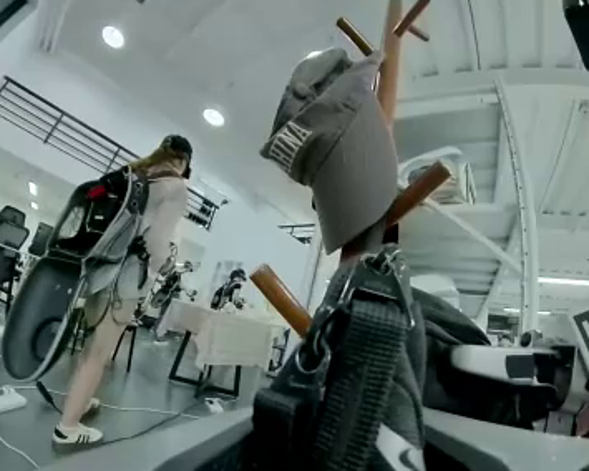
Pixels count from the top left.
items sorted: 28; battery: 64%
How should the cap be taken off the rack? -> Grip it gently by the brim and lift it up off the peg without pulling the rack over.
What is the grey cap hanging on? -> A wooden coat rack
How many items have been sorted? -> 28 items
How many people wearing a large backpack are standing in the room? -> There is one person wearing a large backpack.
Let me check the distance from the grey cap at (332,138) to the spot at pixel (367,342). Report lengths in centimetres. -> about 19.2 centimeters
